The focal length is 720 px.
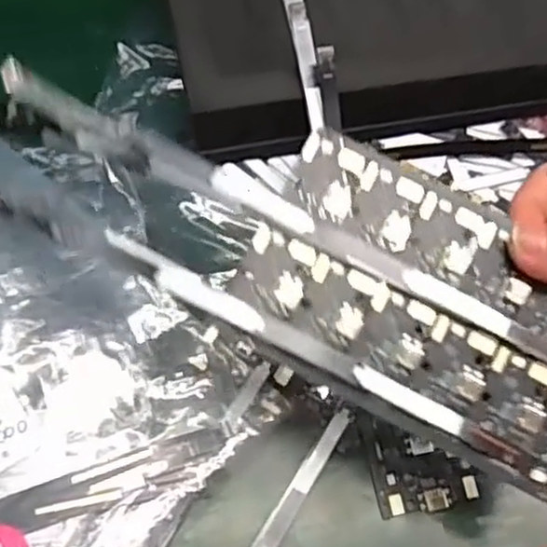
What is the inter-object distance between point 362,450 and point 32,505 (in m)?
0.126

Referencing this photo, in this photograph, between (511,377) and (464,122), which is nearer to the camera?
(511,377)

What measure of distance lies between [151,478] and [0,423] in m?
0.062

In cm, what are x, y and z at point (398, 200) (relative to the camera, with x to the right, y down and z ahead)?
(4.3, -2.4, 24.8)

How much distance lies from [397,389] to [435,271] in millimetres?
42

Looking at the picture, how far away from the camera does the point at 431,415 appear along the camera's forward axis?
22.9 centimetres

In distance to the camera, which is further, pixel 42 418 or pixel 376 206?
pixel 42 418

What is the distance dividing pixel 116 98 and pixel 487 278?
0.202 m

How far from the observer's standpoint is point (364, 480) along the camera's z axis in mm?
277

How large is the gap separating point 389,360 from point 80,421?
12.1 cm

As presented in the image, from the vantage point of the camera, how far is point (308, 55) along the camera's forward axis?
308 millimetres

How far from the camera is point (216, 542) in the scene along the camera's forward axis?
0.889 ft

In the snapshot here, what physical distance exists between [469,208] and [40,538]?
0.189 metres

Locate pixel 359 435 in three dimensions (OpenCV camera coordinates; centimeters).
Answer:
(3.4, 6.4, 28.1)

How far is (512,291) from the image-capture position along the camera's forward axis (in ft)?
0.785

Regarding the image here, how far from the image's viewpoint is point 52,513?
10.11 inches

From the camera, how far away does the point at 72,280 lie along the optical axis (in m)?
0.298

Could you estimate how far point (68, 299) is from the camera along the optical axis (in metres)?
0.295

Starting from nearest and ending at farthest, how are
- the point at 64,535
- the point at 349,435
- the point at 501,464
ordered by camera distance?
the point at 501,464
the point at 64,535
the point at 349,435

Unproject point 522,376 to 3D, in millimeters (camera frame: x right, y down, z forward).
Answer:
(83, 34, 235)

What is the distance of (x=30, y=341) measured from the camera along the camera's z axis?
0.941 feet

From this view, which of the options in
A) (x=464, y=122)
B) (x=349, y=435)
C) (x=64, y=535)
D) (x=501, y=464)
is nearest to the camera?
(x=501, y=464)

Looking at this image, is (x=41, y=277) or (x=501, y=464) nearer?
(x=501, y=464)
